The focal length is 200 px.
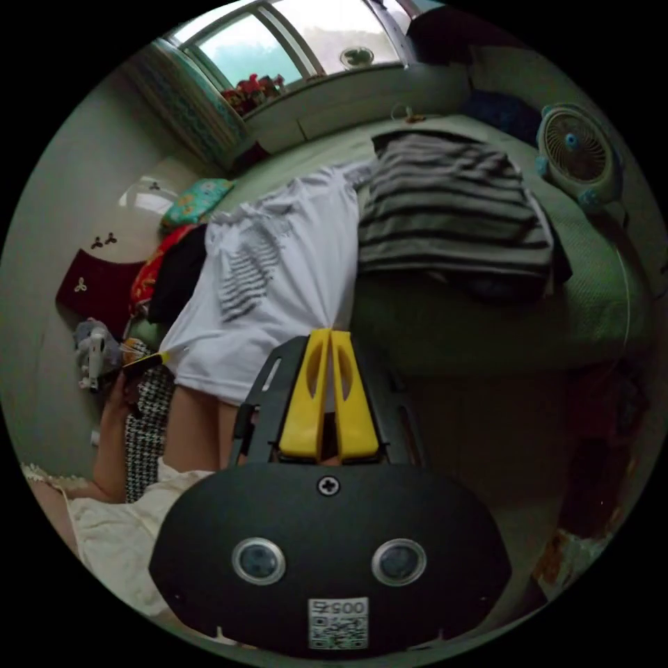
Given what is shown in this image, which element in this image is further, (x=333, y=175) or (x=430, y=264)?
(x=333, y=175)

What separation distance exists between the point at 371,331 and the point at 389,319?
1.20 inches

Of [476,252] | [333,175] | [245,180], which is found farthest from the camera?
[245,180]

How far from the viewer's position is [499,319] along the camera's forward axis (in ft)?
0.676

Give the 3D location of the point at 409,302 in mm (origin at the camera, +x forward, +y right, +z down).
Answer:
(251, 100, -49)

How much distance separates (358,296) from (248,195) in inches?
36.29

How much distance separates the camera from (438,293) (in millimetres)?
236

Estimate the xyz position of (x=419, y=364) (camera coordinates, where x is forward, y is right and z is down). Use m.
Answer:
(0.266, 0.122, 0.039)

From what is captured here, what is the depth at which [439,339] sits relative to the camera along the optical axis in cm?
24.6

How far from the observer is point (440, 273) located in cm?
21.8

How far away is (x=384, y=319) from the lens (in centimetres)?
26.4

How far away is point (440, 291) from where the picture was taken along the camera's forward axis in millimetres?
235

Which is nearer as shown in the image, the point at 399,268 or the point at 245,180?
the point at 399,268

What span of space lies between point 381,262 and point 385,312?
0.069 metres

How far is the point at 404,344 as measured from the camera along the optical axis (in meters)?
0.264

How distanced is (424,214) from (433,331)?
156 mm

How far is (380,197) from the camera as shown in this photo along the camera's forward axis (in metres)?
0.241

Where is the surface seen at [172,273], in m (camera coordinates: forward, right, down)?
(0.532, -0.597, -0.237)

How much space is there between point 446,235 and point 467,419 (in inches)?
11.10

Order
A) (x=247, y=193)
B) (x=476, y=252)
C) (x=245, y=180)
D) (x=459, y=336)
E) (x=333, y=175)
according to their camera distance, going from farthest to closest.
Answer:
(x=245, y=180) → (x=247, y=193) → (x=333, y=175) → (x=459, y=336) → (x=476, y=252)

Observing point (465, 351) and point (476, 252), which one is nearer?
point (476, 252)

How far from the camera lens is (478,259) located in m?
0.178

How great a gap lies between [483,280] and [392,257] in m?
0.115
